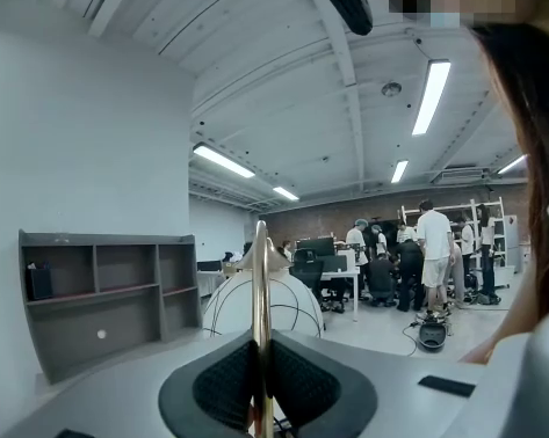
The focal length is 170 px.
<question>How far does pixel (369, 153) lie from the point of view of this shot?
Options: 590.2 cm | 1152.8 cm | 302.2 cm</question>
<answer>302.2 cm</answer>
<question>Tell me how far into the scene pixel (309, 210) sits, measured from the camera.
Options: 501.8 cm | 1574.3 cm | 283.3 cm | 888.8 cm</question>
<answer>501.8 cm</answer>
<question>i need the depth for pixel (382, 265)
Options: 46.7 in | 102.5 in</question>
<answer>102.5 in</answer>
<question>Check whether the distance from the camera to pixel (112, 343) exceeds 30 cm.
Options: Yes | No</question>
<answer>Yes</answer>
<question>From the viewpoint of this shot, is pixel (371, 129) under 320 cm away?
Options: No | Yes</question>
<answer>Yes</answer>
